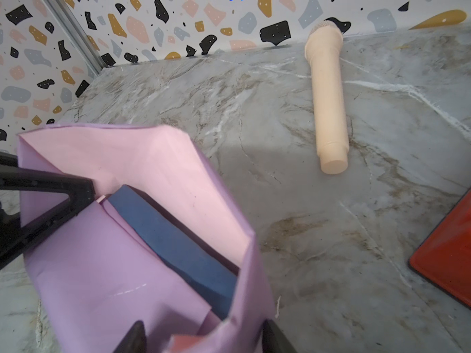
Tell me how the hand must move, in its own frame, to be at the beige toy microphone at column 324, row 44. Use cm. right by 16.5, then up by 12.6, then forward by 30.1
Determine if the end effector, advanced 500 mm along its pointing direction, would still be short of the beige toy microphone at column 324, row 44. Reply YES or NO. NO
